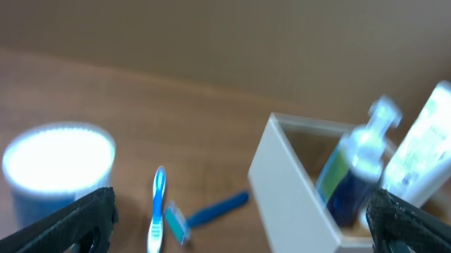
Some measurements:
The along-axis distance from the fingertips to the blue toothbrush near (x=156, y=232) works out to 108 millimeters.
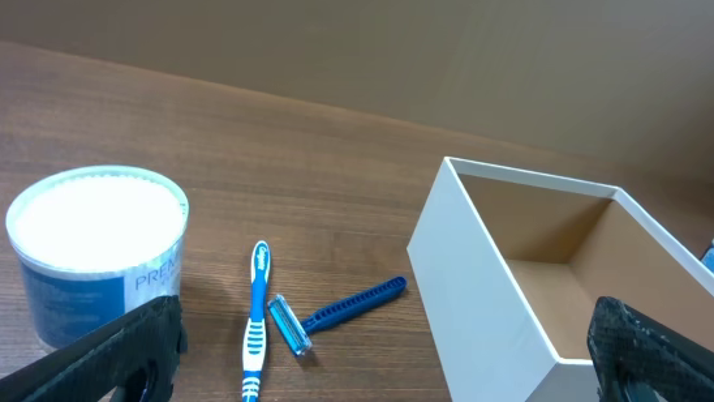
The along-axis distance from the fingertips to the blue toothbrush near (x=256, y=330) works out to 121 millimeters.
